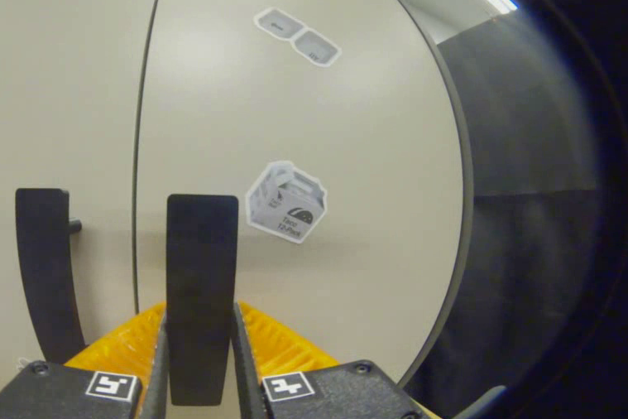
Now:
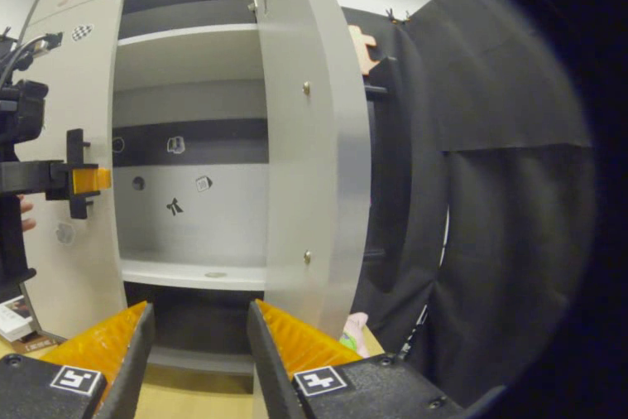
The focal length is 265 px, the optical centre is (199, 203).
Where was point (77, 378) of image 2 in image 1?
on the gripper
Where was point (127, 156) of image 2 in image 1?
hidden
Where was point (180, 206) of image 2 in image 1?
hidden
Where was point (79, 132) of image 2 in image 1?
[55, 200]
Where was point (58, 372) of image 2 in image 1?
on the gripper
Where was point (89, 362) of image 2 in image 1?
on the gripper
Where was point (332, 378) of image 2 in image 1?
on the gripper
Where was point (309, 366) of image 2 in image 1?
on the gripper
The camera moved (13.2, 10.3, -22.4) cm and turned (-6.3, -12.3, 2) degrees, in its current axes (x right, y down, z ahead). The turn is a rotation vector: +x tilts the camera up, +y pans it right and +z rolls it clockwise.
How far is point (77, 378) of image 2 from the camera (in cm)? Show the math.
Match in image 1: it moves with the camera, so can't triangulate
Depth by eye ~ 6.2 cm
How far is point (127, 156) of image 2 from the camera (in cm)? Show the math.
Match in image 1: hidden, so can't triangulate
Depth by eye ~ 65.0 cm
